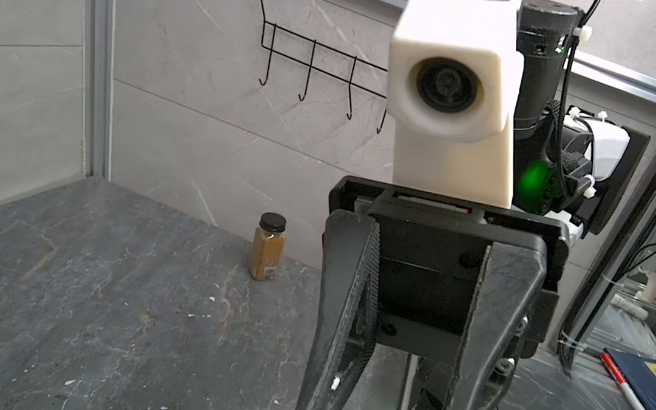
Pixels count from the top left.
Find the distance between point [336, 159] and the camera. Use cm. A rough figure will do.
Estimated at 79cm.
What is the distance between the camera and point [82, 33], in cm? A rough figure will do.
Close to 84cm.
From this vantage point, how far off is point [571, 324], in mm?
Roughly 702mm.
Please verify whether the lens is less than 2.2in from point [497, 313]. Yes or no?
no
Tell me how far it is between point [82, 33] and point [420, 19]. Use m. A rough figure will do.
About 0.89m.
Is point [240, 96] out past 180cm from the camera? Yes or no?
no
